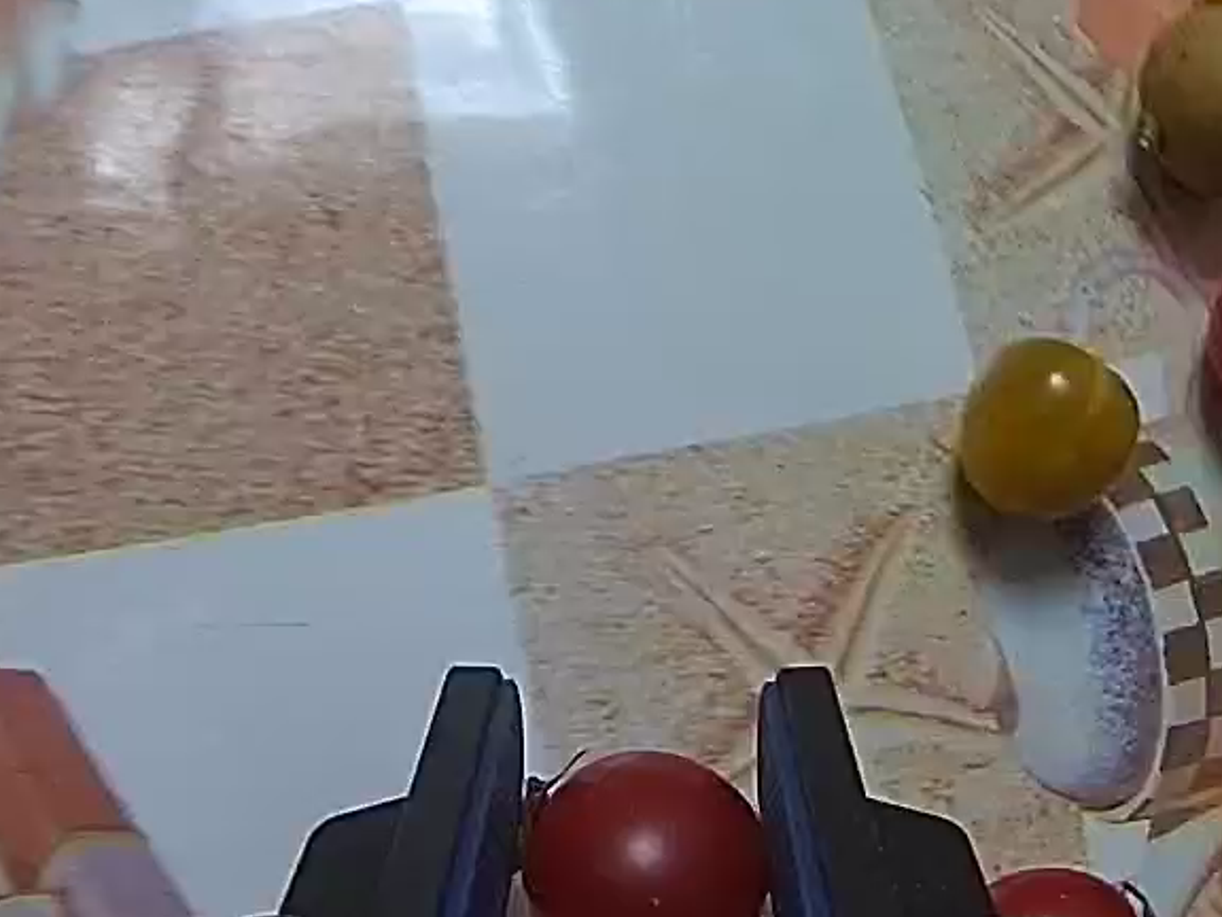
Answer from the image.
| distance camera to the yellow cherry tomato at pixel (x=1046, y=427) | 15 cm |
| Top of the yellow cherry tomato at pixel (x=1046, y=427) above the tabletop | 2 cm |
